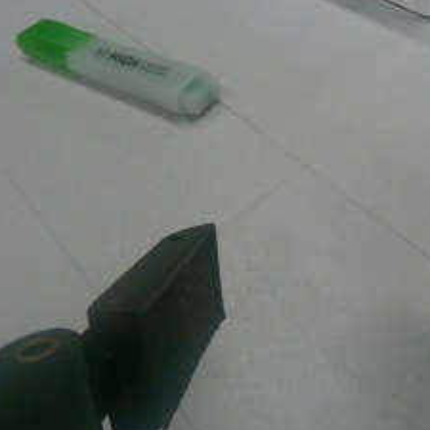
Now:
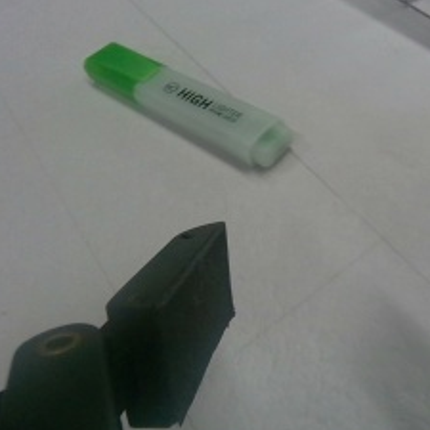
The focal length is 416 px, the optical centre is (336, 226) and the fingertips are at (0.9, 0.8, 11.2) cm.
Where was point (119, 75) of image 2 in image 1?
[50, 45]
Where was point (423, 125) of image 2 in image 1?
[342, 71]
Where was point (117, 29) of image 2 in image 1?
[50, 11]
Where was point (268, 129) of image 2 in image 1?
[193, 78]
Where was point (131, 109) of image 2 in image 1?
[65, 79]
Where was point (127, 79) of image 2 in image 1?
[58, 47]
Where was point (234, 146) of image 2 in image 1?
[162, 97]
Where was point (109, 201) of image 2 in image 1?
[45, 158]
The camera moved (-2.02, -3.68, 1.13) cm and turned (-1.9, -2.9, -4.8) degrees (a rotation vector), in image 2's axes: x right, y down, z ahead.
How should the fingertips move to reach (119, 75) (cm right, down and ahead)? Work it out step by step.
Same point in image 1: (50, 45)
Lens distortion: small
With the camera's turn undone = (50, 45) rotated by (1.9, 2.9, 4.8) degrees = (92, 12)
Parallax in y = 12 - 75 = -63 px
Pixels from centre = 12 - 226 = -214 px
Depth = (focal length * move down - pixels from centre * move ahead) / parallax = (416 * (-3.68) - (-214) * 1.13) / (-63) = (-1530.88 - (-241.82)) / (-63) = -1289.06 / (-63) = 20.5 cm
Right of the camera = (x - centre x) * depth / focal length = (119 - 336) * 20.5 / 416 = -10.7 cm
Down from the camera = (y - centre y) * depth / focal length = (75 - 226) * 20.5 / 416 = -7.4 cm
Offset = (right, down, depth) - fingertips = (-10.7, -7.4, 20.5) - (0.9, 0.8, 11.2) = (-11.6, -8.2, 9.3) cm
Would the fingertips close on that exact spot? no
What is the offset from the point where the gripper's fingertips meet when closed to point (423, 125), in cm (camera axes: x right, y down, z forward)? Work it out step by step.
Same point in image 1: (342, 71)
Lens distortion: small
With the camera's turn undone = (342, 71) rotated by (1.9, 2.9, 4.8) degrees = (377, 57)
Parallax in y = 57 - 125 = -68 px
Pixels from centre = 57 - 226 = -169 px
Depth = (focal length * move down - pixels from centre * move ahead) / parallax = (416 * (-3.68) - (-169) * 1.13) / (-68) = (-1530.88 - (-190.97)) / (-68) = -1339.91 / (-68) = 19.7 cm
Right of the camera = (x - centre x) * depth / focal length = (423 - 336) * 19.7 / 416 = 4.1 cm
Down from the camera = (y - centre y) * depth / focal length = (125 - 226) * 19.7 / 416 = -4.8 cm
Offset = (right, down, depth) - fingertips = (4.1, -4.8, 19.7) - (0.9, 0.8, 11.2) = (3.2, -5.6, 8.5) cm
Would the fingertips close on that exact spot? no
